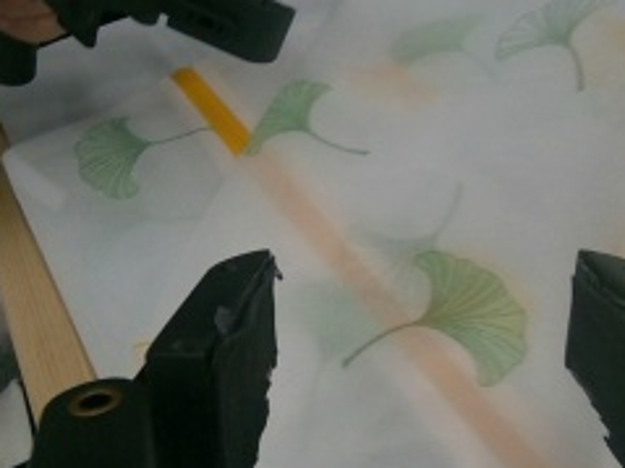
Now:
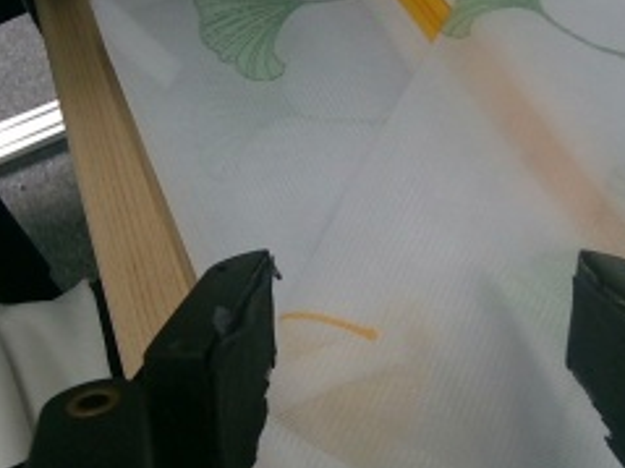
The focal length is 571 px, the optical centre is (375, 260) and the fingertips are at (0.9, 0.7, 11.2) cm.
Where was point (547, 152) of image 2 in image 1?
[311, 220]
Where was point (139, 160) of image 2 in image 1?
[43, 266]
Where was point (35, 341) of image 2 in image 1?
out of view
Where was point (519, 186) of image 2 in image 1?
[292, 244]
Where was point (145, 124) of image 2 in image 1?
[42, 237]
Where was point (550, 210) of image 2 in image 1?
[311, 255]
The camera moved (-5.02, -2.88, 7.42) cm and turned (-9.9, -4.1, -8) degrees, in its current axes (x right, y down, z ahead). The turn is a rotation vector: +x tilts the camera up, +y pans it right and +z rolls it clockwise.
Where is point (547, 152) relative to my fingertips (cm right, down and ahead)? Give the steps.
Match in image 1: (311, 220)
Lens distortion: small
Corrected for the turn = (311, 220) rotated by (9.9, 4.1, 8) degrees = (364, 113)
Disparity in x = 364 - 547 = -183 px
Pixels from centre = 364 - 375 = -11 px
Depth = (focal length * move right - pixels from centre * move ahead) / disparity = (571 * (-5.02) - (-11) * 7.42) / (-183) = (-2866.42 - (-81.62)) / (-183) = -2784.8 / (-183) = 15.2 cm
Right of the camera = (x - centre x) * depth / focal length = (547 - 375) * 15.2 / 571 = 4.6 cm
Down from the camera = (y - centre y) * depth / focal length = (152 - 260) * 15.2 / 571 = -2.9 cm
Offset = (right, down, depth) - fingertips = (4.6, -2.9, 15.2) - (0.9, 0.7, 11.2) = (3.7, -3.6, 4.0) cm
Between the fingers? no
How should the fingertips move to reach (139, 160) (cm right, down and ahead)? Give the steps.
Match in image 1: (43, 266)
Lens distortion: too large to triangulate
Depth ~ 19.3 cm
Right of the camera = (x - centre x) * depth / focal length = (139 - 375) * 19.3 / 571 = -8.0 cm
Down from the camera = (y - centre y) * depth / focal length = (160 - 260) * 19.3 / 571 = -3.4 cm
Offset = (right, down, depth) - fingertips = (-8.0, -3.4, 19.3) - (0.9, 0.7, 11.2) = (-8.9, -4.1, 8.1) cm
Between the fingers? no
